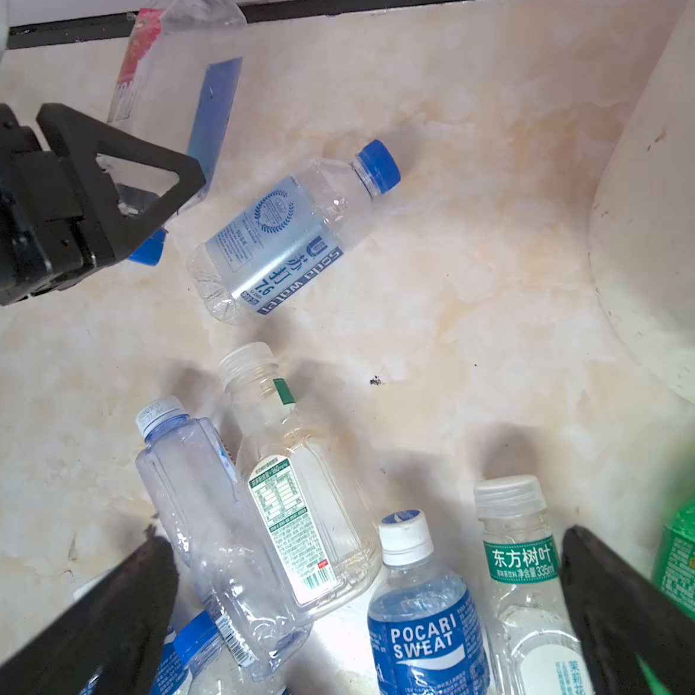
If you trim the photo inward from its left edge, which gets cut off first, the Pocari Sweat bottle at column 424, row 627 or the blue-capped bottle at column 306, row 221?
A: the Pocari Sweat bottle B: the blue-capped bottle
B
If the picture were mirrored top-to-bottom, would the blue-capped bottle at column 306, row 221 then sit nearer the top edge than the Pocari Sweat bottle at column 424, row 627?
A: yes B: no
B
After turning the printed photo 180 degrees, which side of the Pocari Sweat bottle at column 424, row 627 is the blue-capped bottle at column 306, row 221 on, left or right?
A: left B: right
B
